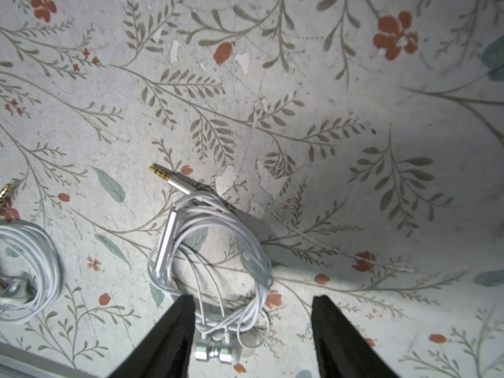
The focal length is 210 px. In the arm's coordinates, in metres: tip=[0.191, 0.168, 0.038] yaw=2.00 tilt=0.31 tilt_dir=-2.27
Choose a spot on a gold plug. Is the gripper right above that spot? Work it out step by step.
Gold plug: at (154, 169)
Where the gripper would land: (264, 266)
Gap right in the image ≈ -0.064 m
Gap up in the image ≈ 0.052 m
Image right, in the arm's axes = (cos(yaw), sin(yaw)) = (cos(2.00), sin(2.00)) = (-0.416, 0.909)
Image up, in the arm's axes = (-sin(yaw), cos(yaw)) = (-0.909, -0.416)
Move = gap right × image right + gap up × image up = -0.064 × (-0.416, 0.909) + 0.052 × (-0.909, -0.416) = (-0.021, -0.080) m
Goal = tip + move = (0.191, 0.168) + (-0.021, -0.080) = (0.170, 0.088) m
Length of the move = √((-0.021)² + (-0.080)²) = 0.083 m
Lined up (within 0.02 m)? 0.083 ≥ 0.02, so no
